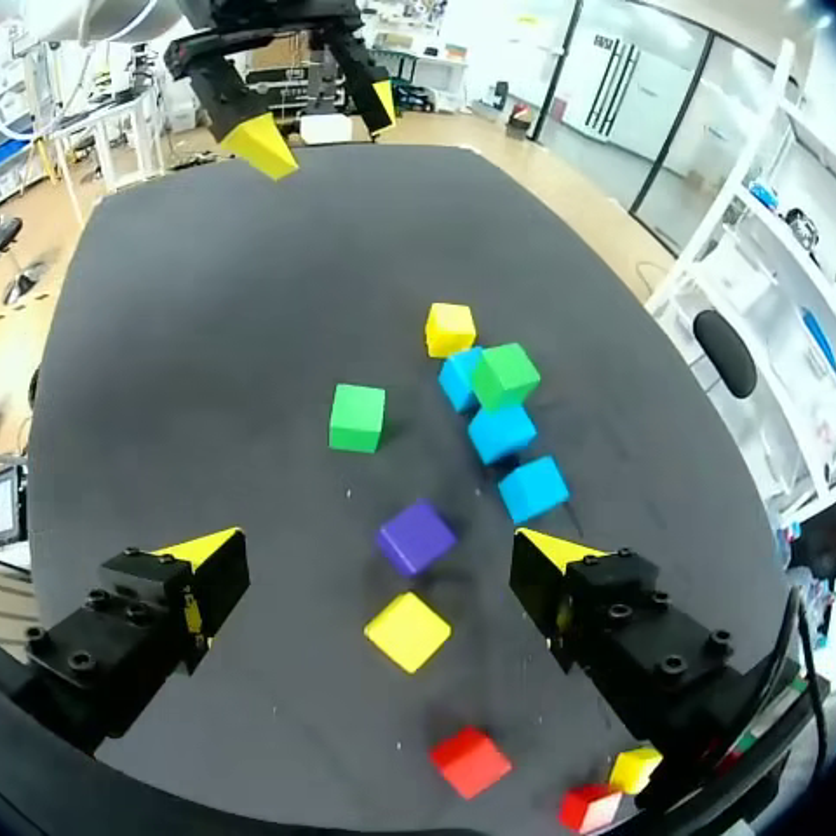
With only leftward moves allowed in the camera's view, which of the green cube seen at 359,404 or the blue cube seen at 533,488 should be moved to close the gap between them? The blue cube
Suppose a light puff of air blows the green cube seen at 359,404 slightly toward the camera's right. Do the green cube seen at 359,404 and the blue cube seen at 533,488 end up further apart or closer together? Closer together
